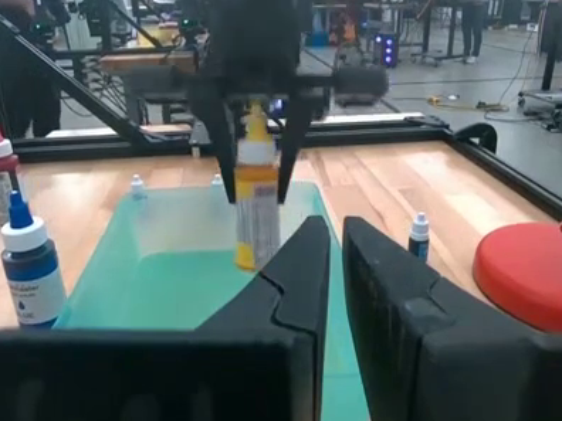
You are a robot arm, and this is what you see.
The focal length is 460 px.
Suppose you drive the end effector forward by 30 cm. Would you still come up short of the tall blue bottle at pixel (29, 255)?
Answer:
No
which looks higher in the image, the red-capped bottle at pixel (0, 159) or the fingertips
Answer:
The red-capped bottle at pixel (0, 159)
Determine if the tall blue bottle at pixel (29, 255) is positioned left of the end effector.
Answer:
Yes
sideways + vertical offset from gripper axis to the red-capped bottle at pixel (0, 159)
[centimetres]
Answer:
Left: 24.5 cm / down: 6.3 cm
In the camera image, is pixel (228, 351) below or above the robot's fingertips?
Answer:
Below
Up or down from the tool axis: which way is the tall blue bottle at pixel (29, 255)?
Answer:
Down
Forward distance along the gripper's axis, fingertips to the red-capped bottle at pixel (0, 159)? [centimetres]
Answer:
25.3 cm
